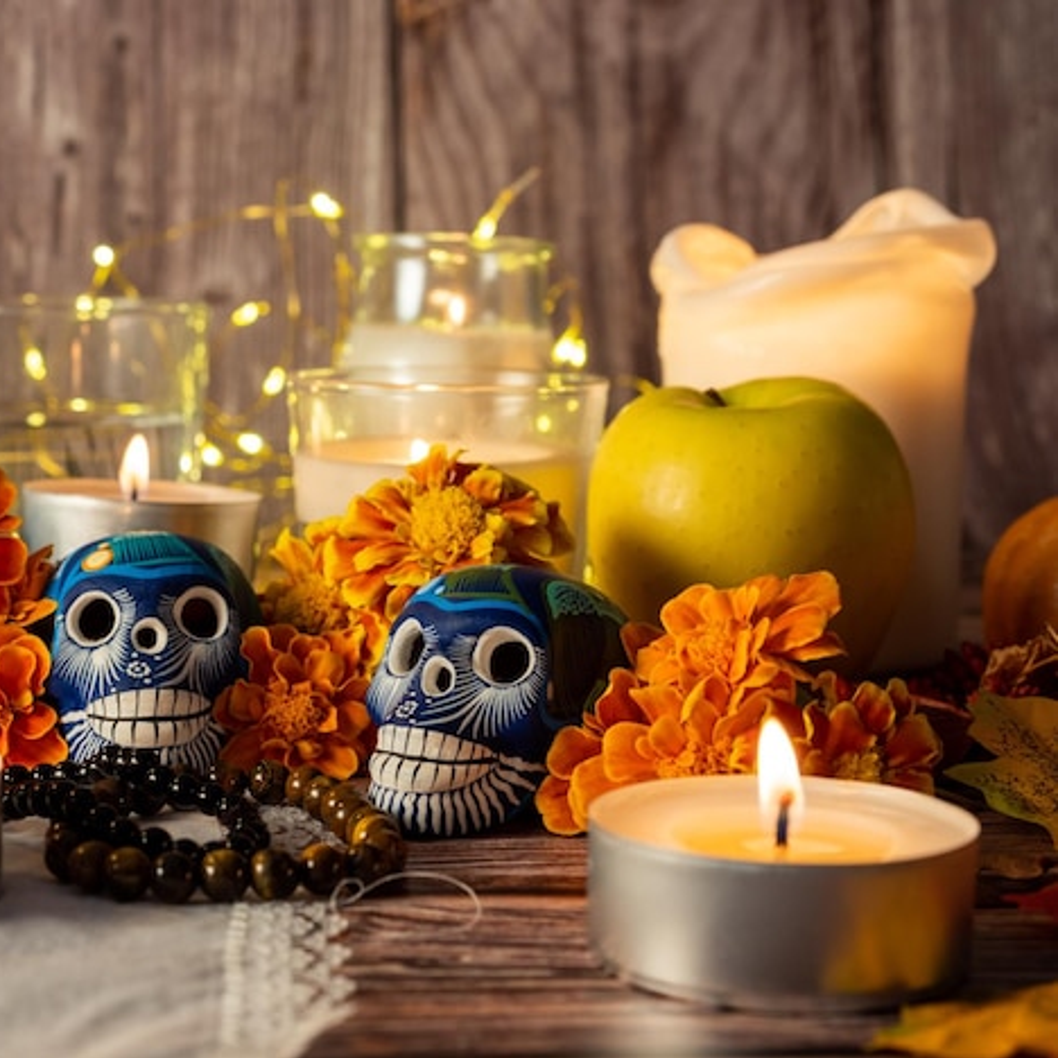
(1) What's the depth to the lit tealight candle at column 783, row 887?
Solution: 29.0 cm
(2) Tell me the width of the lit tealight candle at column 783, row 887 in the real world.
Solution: 3.8 cm
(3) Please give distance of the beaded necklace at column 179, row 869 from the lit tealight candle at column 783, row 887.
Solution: 6.8 cm
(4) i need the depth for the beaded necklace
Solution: 32.0 cm
